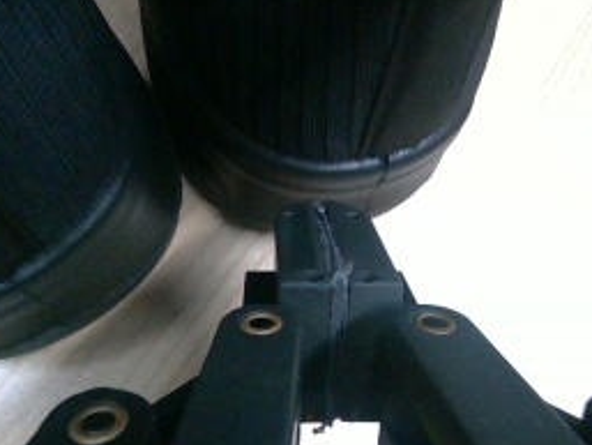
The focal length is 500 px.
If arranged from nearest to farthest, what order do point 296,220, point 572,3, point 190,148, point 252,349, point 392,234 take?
point 252,349
point 296,220
point 190,148
point 392,234
point 572,3

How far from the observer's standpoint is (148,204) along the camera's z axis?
11.7cm

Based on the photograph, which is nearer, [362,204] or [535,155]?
[362,204]

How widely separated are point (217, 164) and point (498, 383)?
0.278 ft

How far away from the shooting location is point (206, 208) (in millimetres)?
146

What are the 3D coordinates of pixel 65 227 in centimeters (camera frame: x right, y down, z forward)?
(-4.6, 0.1, 9.7)

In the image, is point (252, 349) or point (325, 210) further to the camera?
point (325, 210)

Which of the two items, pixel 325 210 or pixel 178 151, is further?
pixel 178 151

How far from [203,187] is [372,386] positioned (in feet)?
0.258

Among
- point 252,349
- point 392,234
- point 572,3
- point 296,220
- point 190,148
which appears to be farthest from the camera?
point 572,3

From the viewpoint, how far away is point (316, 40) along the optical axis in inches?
3.61

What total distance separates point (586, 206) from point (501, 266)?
38mm

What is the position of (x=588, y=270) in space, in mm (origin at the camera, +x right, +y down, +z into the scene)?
(91, 15, 160)

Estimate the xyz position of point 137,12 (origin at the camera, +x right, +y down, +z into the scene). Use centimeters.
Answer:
(-5.1, -6.7, 15.7)

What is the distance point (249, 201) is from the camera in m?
0.132

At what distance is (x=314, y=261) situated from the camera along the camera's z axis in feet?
0.270

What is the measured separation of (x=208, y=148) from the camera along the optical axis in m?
0.123

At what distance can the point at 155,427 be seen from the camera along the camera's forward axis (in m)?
0.058

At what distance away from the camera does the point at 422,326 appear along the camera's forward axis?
0.073 metres

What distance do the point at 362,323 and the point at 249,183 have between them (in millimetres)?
56

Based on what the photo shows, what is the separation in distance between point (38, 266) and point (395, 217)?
0.100 metres

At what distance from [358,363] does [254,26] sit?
6.2cm

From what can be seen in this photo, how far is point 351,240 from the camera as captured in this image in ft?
0.292
